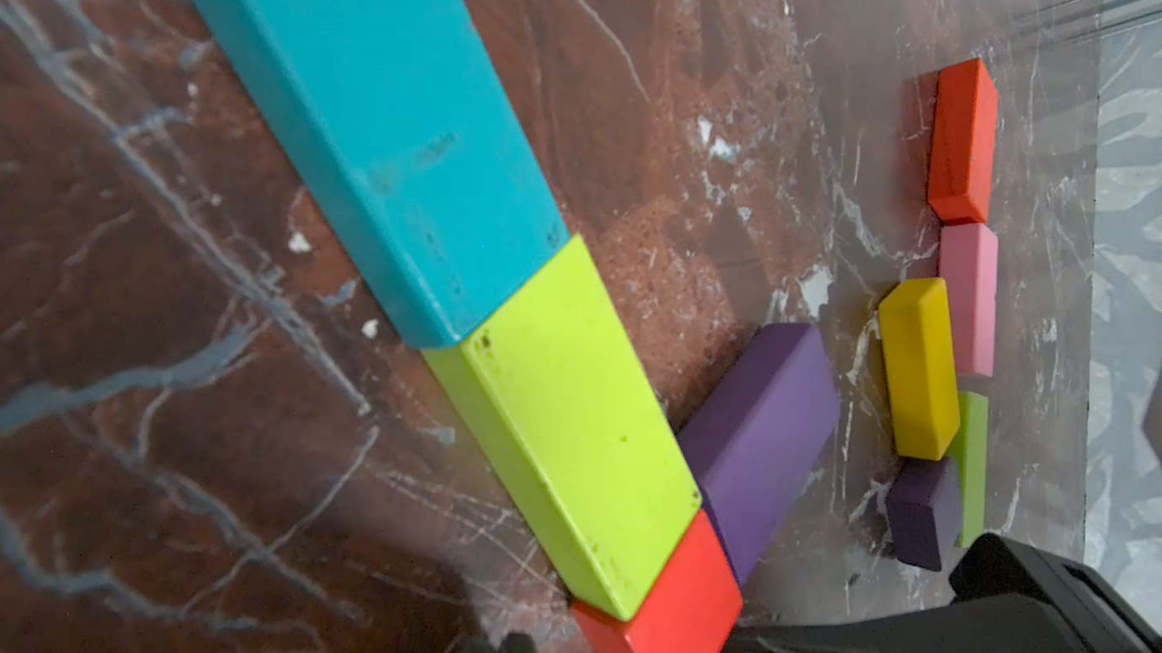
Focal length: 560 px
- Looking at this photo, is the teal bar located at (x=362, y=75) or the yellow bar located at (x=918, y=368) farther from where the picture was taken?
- the yellow bar
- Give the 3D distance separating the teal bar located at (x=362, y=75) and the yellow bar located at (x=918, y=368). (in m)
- 0.220 m
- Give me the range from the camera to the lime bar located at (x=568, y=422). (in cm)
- 9.1 cm
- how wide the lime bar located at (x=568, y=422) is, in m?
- 0.032 m
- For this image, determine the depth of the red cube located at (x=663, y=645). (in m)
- 0.107 m
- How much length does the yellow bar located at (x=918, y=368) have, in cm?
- 6.4 cm
